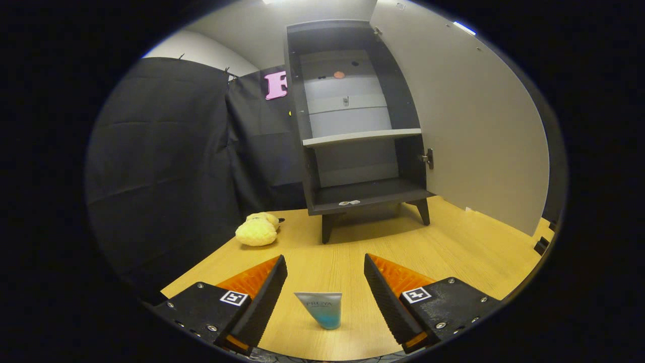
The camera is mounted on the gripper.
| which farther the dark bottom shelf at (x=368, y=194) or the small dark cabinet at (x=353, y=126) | the small dark cabinet |
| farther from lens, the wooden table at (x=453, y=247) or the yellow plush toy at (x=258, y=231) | the yellow plush toy |
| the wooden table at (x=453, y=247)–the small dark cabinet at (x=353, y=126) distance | 580 millimeters |
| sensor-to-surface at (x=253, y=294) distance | 78 millimeters |
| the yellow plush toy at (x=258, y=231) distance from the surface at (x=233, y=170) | 653 millimeters |
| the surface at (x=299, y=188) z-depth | 911 millimeters |
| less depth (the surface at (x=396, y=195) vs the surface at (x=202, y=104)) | the surface at (x=396, y=195) |
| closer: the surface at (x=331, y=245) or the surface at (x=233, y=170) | the surface at (x=331, y=245) |
